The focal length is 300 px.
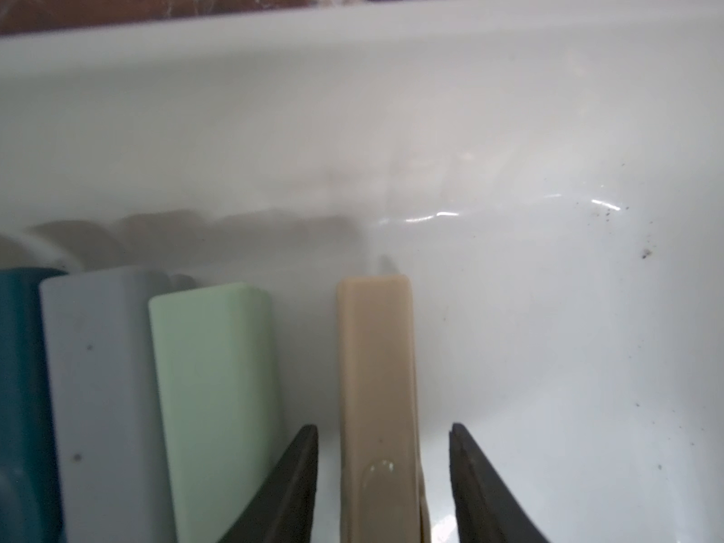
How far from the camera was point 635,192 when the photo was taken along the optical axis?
0.375ft

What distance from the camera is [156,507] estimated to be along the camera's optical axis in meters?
0.082

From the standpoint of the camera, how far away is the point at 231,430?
0.273 ft

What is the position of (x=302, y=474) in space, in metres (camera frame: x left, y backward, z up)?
(0.015, -0.081, -0.050)

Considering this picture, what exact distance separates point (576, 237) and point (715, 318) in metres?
0.067

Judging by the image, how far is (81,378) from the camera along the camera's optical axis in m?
0.083

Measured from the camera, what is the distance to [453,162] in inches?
4.34

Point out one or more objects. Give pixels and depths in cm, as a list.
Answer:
- white box [514, 140]: 11.0 cm
- beige pliers [378, 365]: 8.5 cm

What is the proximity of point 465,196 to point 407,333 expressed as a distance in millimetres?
59

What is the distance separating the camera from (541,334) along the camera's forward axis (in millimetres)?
116

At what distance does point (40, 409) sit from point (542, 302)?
16.0 cm

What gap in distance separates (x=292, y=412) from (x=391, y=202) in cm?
8.3

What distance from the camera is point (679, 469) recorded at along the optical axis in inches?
4.40

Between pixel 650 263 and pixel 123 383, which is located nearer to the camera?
pixel 123 383

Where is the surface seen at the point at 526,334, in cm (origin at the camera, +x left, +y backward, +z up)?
(-6.6, -11.7, -2.3)

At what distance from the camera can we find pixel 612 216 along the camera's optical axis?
4.56 inches

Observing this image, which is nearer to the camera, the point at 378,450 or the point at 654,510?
the point at 378,450
